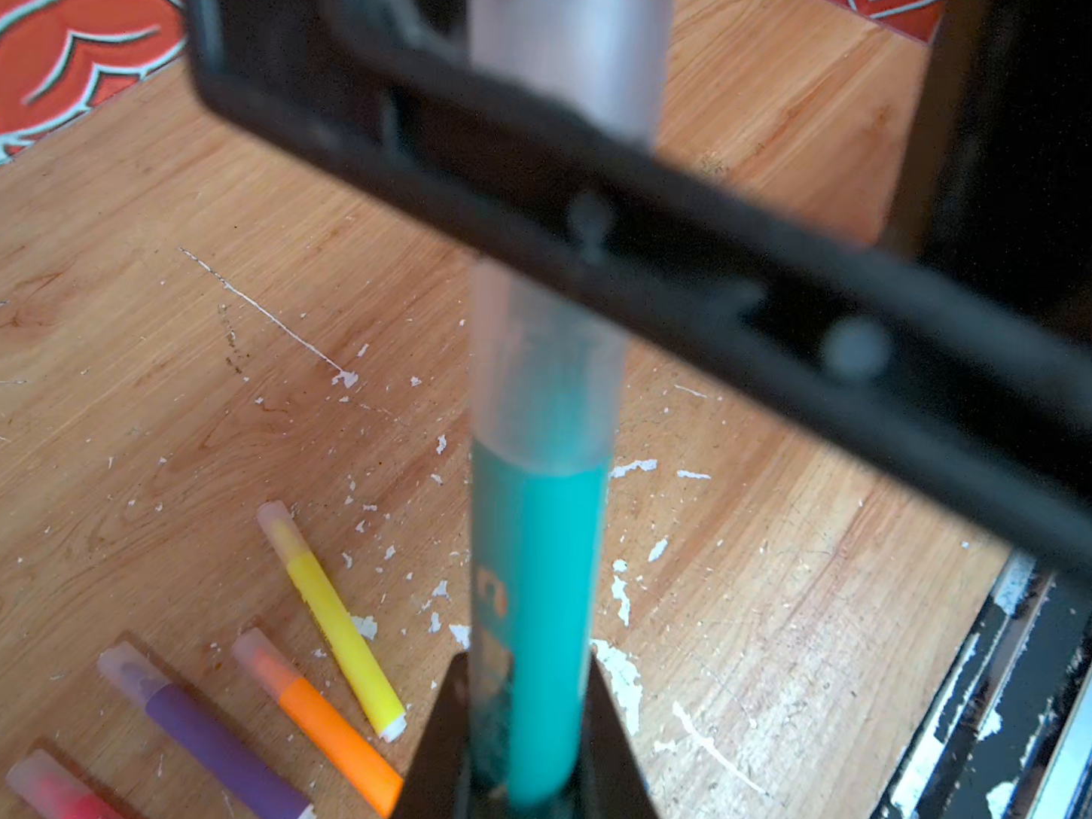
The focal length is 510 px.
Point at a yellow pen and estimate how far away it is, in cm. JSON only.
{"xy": [381, 704], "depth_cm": 24.6}
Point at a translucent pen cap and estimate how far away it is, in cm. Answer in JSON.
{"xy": [135, 676], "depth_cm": 25.7}
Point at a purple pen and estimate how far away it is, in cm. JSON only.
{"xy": [285, 811], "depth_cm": 23.0}
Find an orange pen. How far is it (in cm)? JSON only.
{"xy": [330, 732], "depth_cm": 24.3}
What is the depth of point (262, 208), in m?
0.395
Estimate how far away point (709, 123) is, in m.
0.418
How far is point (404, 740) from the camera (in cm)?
24.8
